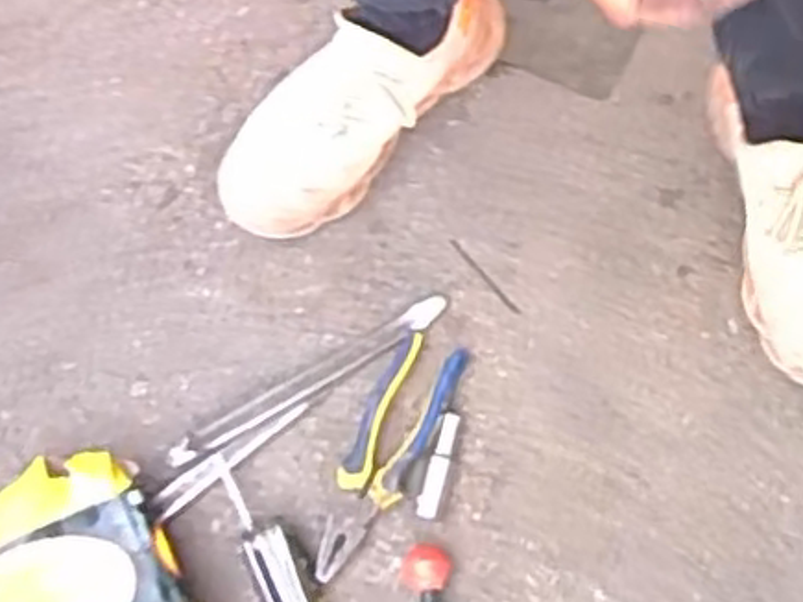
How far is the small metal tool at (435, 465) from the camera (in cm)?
85.1
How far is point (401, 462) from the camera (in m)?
0.845
